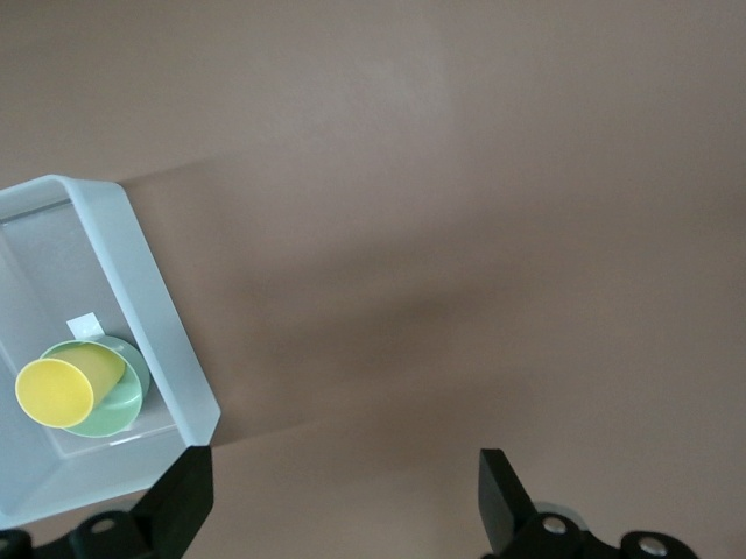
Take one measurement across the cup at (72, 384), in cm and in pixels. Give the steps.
Real span ≈ 7.0 cm
Edge pixels: (42, 358), (96, 405)
Span in the image = √((96 − 42)² + (405 − 358)²) = 72 px
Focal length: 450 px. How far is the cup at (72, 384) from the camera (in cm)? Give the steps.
Distance from the camera = focal length × real span ÷ span in the image = 450 × 7.0 ÷ 72 = 43.8 cm
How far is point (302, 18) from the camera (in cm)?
44.3
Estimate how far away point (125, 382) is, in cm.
53.2
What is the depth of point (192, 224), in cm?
49.8
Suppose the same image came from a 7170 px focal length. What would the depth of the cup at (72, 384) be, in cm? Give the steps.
Distance from the camera = focal length × real span ÷ span in the image = 7170 × 7.0 ÷ 72 = 697.1 cm
